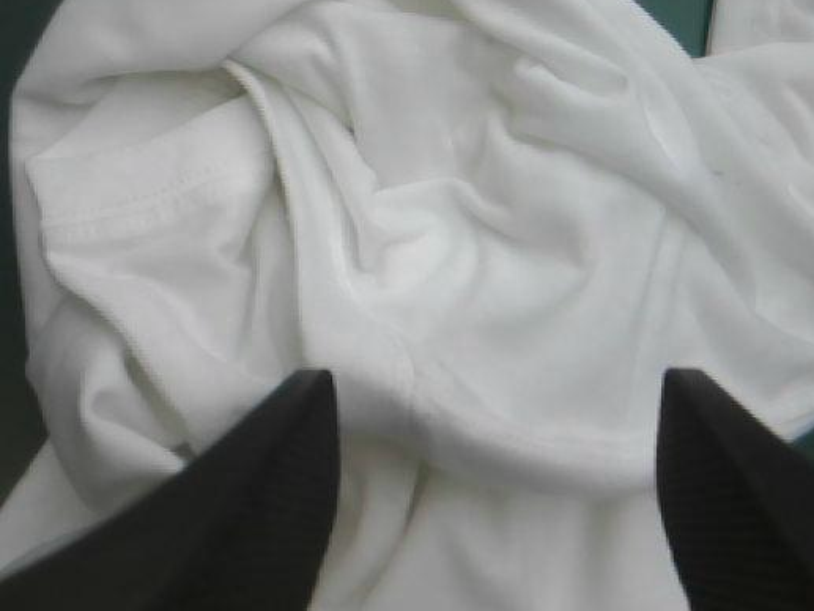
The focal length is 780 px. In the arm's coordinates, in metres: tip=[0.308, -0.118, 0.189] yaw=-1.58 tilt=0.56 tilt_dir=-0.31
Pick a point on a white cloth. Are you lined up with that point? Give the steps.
White cloth: at (452, 222)
Spot straight below the gripper: (434, 392)
Gap right in the image ≈ 0.007 m
Gap up in the image ≈ 0.051 m
Image right, in the arm's axes = (cos(yaw), sin(yaw)) = (cos(-1.58), sin(-1.58)) = (-0.009, -1.000)
Image up, in the arm's axes = (-sin(yaw), cos(yaw)) = (1.000, -0.009)
Move = gap right × image right + gap up × image up = 0.007 × (-0.009, -1.000) + 0.051 × (1.000, -0.009) = (0.051, -0.007) m
New position = tip + move = (0.308, -0.118) + (0.051, -0.007) = (0.359, -0.125) m
Distance to move = √(0.051² + (-0.007)²) = 0.051 m
Lined up (within 0.02 m)? 0.051 ≥ 0.02, so no
